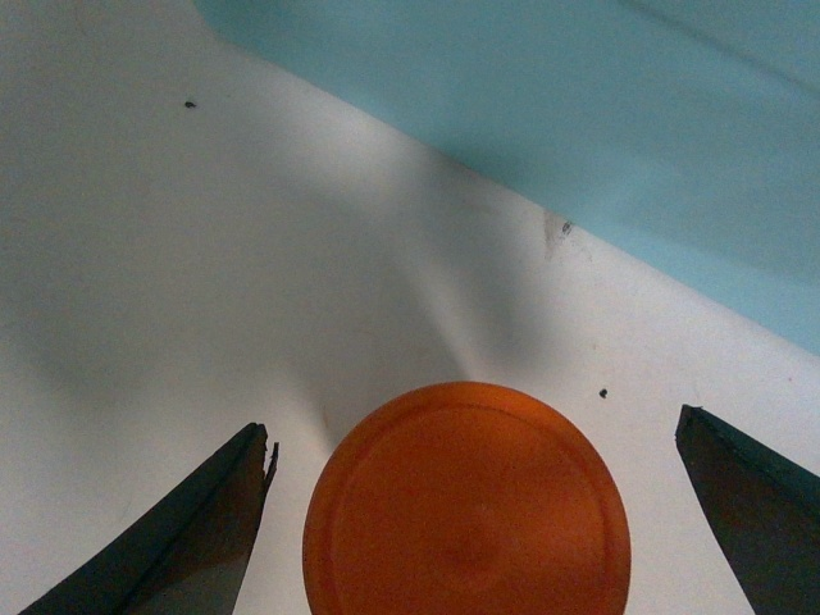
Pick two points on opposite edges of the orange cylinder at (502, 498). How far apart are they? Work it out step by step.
Actual size ≈ 4.5 cm
Opposite edges: (311, 498), (620, 498)
Apparent size = 620 - 311 = 309 px
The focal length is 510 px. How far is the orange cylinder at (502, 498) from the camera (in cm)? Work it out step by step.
Distance from the camera = focal length × actual size / apparent size = 510 × 4.5 / 309 = 7.4 cm
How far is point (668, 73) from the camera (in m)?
0.094
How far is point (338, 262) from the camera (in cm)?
16.4
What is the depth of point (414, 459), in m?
0.076
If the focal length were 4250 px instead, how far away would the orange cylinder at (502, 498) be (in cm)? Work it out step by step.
Distance from the camera = focal length × actual size / apparent size = 4250 × 4.5 / 309 = 61.9 cm
